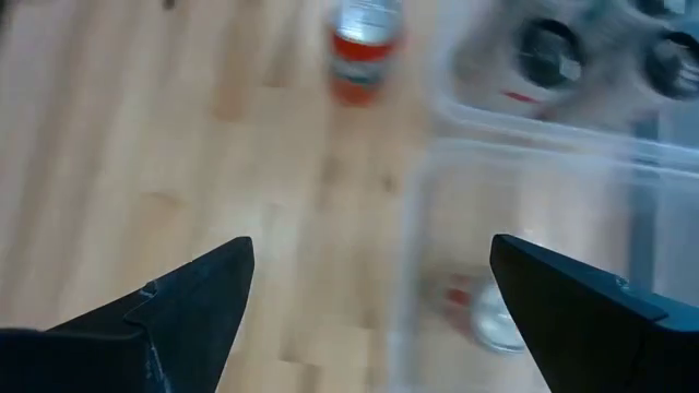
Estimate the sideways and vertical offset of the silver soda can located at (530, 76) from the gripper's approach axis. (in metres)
right: 0.117 and up: 0.047
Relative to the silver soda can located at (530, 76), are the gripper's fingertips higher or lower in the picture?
lower
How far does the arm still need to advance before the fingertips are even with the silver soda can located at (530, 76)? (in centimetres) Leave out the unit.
16.4
